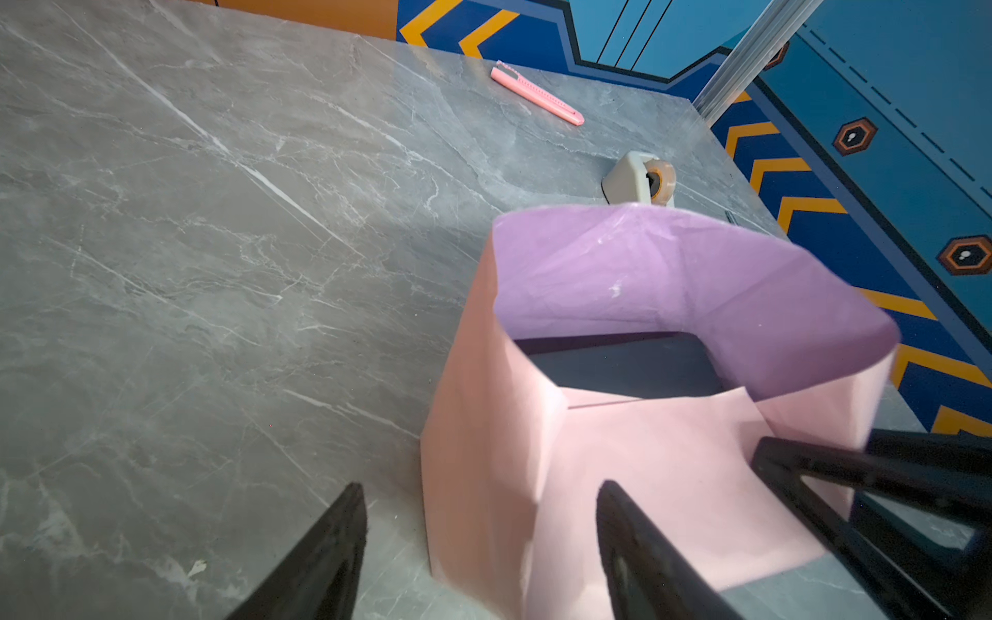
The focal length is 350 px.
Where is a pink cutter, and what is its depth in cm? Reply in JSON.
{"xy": [504, 74], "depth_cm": 47.3}
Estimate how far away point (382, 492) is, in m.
0.22
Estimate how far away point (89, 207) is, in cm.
24.8
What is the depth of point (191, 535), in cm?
18.6
